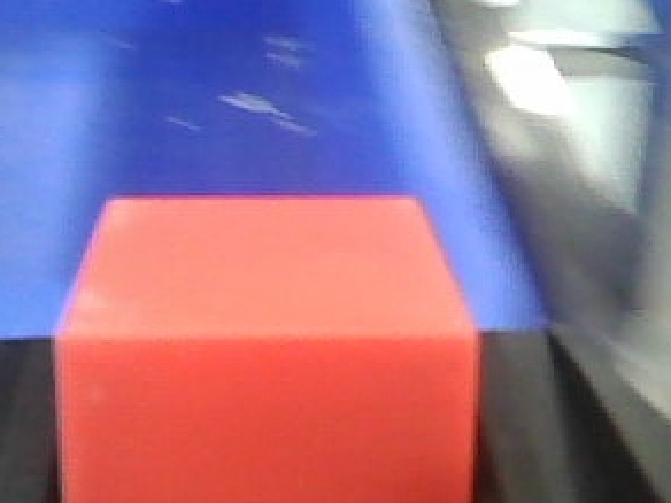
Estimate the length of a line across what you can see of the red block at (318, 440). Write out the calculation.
Physical size ≈ 3.3 cm
Opposite edges: (60, 440), (474, 440)
Size in the image = 474 - 60 = 414 px
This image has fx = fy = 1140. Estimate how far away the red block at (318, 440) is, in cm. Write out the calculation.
Depth = focal length * physical size / size in the image = 1140 * 3.3 / 414 = 9.1 cm
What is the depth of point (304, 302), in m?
0.094
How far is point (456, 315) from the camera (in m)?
0.092
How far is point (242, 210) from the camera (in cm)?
11.6
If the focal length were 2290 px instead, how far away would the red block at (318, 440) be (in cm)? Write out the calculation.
Depth = focal length * physical size / size in the image = 2290 * 3.3 / 414 = 18.3 cm
